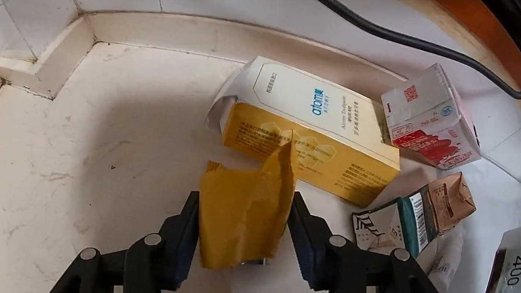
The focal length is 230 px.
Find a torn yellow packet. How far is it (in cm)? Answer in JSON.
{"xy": [243, 212], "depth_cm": 8.5}
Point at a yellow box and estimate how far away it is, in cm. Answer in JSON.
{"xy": [316, 143], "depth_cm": 11.6}
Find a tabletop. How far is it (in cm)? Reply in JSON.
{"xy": [61, 150], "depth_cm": 14.1}
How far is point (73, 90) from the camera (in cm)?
16.8
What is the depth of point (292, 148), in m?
0.099
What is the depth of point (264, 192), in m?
0.089
